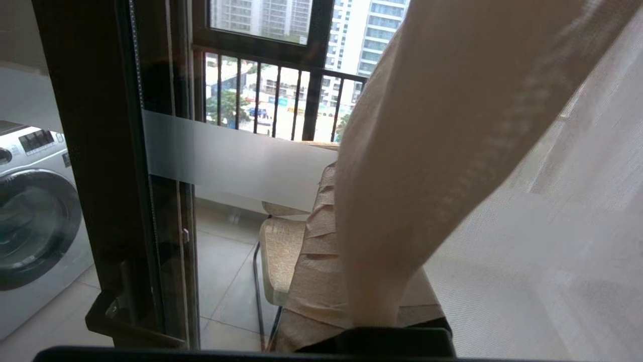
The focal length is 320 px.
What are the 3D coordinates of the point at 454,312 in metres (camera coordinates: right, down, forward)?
(0.719, 0.695, 1.785)

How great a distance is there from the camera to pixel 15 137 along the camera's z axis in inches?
47.00

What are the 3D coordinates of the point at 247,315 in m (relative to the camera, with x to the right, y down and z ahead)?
(-0.379, 0.644, 1.624)

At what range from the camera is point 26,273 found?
4.324ft

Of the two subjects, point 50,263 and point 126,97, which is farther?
point 50,263

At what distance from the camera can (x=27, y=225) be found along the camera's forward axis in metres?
1.297

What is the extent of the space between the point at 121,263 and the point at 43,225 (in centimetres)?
132.9

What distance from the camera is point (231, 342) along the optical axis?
1.495 meters

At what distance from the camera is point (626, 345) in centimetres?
137.7

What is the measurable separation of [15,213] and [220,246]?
3.235 feet

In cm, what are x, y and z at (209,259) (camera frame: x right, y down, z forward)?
(-66.9, 43.0, 190.6)

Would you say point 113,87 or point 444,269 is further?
point 444,269

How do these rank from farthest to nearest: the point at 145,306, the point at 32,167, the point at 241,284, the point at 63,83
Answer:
1. the point at 241,284
2. the point at 32,167
3. the point at 145,306
4. the point at 63,83

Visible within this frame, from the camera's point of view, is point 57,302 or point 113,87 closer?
point 113,87

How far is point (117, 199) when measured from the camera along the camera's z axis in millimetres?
354

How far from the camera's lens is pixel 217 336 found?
150.5 cm

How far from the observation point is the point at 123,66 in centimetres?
31.3

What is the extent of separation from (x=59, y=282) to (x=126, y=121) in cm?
163.5

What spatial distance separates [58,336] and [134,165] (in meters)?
1.550

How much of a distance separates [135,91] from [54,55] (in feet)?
0.225

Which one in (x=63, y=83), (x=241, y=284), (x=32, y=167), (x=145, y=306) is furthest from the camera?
(x=241, y=284)

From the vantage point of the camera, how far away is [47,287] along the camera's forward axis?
4.754 ft

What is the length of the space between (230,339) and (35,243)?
91.2 cm
